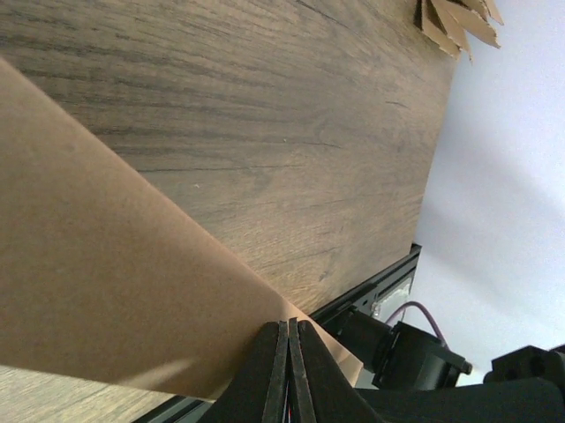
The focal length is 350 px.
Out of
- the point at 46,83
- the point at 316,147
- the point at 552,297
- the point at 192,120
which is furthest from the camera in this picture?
the point at 552,297

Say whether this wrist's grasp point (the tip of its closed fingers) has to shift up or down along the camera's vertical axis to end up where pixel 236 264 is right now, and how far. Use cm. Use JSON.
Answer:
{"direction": "up", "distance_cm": 2.2}

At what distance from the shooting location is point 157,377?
73 millimetres

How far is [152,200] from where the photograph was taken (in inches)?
2.59

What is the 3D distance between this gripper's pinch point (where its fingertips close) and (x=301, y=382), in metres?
0.03

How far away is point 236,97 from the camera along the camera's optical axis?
9.12 inches

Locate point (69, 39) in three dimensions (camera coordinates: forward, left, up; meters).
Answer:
(0.150, 0.095, 0.077)

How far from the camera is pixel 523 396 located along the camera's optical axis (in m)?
0.11

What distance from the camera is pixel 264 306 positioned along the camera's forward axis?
0.09m

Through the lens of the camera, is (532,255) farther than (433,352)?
Yes

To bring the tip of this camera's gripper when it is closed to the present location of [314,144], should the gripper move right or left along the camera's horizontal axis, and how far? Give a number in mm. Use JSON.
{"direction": "right", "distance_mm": 26}

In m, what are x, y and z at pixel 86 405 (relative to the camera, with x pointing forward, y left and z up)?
(0.207, 0.121, -0.116)

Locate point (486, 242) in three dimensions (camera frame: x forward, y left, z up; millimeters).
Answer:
(621, -364, -51)

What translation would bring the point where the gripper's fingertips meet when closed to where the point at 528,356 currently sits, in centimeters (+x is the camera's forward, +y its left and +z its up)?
(4.3, -9.8, -2.3)

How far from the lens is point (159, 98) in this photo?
19.0cm

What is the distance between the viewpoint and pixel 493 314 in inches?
25.09

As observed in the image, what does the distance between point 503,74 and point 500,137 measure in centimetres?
10.3

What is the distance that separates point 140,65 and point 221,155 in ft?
0.25

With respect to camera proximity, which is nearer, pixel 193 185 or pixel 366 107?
pixel 193 185

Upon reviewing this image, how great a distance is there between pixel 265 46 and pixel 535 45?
52.3cm

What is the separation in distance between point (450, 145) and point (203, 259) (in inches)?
25.63

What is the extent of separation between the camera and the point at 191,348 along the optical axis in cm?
7.8

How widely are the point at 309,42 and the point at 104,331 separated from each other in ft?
0.88

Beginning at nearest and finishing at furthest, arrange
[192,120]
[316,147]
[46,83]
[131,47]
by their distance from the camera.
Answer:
[46,83] → [131,47] → [192,120] → [316,147]

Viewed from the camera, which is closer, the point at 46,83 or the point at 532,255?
the point at 46,83

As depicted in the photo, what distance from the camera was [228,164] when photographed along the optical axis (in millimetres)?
243

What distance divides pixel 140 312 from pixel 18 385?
166 mm
